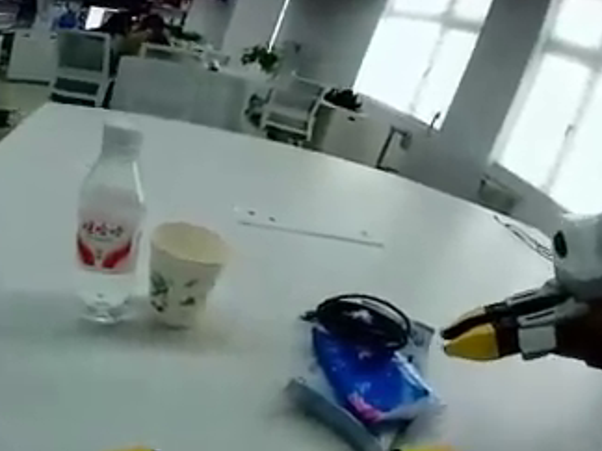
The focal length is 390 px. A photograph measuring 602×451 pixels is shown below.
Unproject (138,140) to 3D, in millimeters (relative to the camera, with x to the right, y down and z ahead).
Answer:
(-117, -66, 267)

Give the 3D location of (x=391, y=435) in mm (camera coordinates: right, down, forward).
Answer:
(79, 173, 291)

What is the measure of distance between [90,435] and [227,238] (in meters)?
0.349

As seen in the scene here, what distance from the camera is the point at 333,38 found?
5.213 m

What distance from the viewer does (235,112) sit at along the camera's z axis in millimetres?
1275

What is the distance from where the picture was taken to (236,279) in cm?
45.3

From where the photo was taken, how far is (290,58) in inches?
246.97

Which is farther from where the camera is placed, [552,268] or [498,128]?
[498,128]

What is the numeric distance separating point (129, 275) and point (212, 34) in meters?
6.600

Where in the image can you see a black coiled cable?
[363,318]

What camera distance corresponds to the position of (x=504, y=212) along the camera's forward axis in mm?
2680

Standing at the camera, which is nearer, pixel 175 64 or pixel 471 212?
pixel 175 64

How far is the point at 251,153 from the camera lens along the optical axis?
98.1 centimetres

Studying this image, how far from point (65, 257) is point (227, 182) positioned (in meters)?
0.397

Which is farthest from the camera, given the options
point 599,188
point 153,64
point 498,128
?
point 498,128

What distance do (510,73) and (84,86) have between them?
3.177 meters

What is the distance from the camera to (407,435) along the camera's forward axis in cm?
31.9

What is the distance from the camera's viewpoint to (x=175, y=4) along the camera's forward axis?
562.2 centimetres
